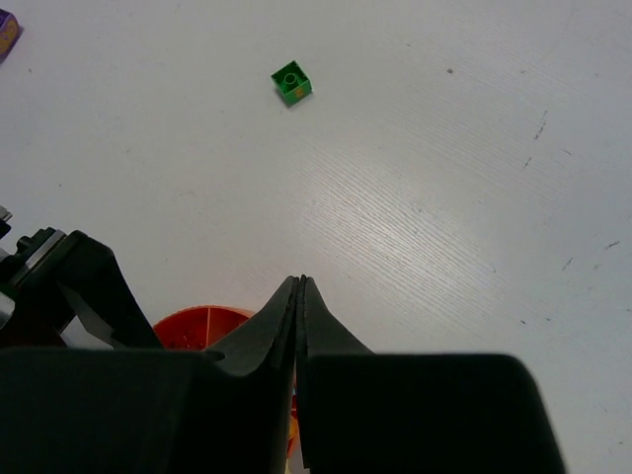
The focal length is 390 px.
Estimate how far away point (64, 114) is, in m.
0.480
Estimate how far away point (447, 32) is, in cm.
42.0
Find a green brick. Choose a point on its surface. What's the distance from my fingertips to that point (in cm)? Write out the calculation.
Where the fingertips would meet: pixel (299, 285), depth: about 14.9 cm
Green brick: pixel (292, 83), depth: about 41.5 cm
Ahead = object depth - fingertip depth = 41.5 - 14.9 = 26.6 cm
Right of the fingertips: about -1.9 cm
Down from the fingertips: about -18.8 cm
Straight-line distance = sqrt(ahead^2 + right^2 + down^2) = sqrt(26.6^2 + (-1.9)^2 + (-18.8)^2) = 32.6 cm
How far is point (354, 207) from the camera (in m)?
0.398
